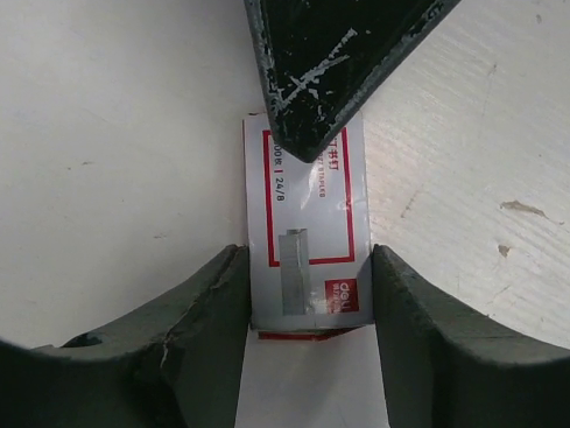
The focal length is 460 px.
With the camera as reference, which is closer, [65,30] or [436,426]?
[436,426]

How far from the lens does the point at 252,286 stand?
142mm

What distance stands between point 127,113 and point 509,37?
139mm

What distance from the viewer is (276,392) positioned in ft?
0.498

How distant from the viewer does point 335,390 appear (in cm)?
15.2

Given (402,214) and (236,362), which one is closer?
(236,362)

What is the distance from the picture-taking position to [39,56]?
161 mm

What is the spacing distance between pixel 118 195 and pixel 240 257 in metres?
0.052

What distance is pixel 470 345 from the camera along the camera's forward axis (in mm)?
70

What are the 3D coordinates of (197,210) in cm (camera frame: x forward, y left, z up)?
(15.6, 2.9, 0.1)

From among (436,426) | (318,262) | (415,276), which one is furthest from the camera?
(318,262)

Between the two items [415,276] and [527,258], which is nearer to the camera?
[415,276]

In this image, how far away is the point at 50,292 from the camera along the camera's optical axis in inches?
6.12

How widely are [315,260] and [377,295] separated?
2.1cm

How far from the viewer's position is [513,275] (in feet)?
0.503

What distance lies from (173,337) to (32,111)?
12.0 cm

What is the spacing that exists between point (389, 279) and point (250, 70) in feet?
0.291

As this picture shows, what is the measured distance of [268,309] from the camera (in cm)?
14.0

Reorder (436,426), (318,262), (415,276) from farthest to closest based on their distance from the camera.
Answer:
1. (318,262)
2. (415,276)
3. (436,426)

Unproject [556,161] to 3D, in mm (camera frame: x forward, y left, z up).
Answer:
(156, -96, 19)

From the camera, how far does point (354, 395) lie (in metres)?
0.152

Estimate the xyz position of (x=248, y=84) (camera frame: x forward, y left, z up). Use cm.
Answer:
(15.9, 1.2, 4.5)

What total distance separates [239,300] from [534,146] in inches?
4.53
